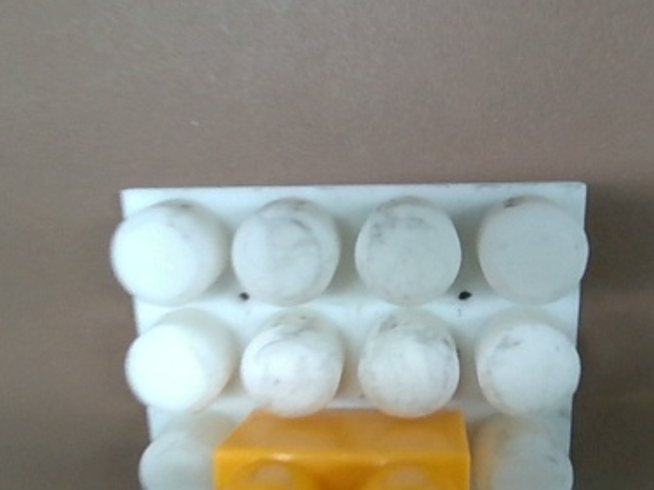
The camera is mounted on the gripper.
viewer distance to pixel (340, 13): 18 cm
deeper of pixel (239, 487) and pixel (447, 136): pixel (447, 136)
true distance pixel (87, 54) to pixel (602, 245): 15 cm
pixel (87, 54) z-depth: 19 cm
